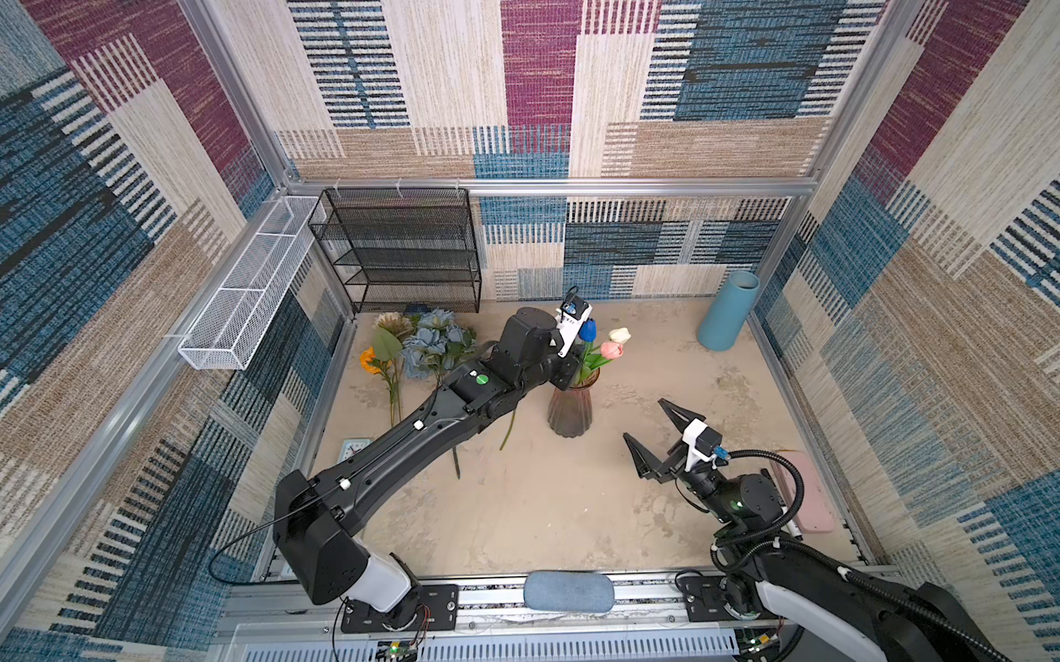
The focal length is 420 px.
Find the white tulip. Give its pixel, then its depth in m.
(620, 335), 0.839 m
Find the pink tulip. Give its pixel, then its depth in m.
(609, 350), 0.749 m
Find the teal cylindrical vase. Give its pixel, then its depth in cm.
(725, 323), 105.8 cm
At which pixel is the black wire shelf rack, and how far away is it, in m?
(386, 246), 1.123 m
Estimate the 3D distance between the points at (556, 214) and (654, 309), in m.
0.412
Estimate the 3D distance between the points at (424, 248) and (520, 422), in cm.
54.2
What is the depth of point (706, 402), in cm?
102.6
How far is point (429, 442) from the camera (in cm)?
47.5
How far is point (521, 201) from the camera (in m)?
1.030
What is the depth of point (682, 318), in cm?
121.4
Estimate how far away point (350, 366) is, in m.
1.098
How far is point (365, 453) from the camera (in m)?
0.457
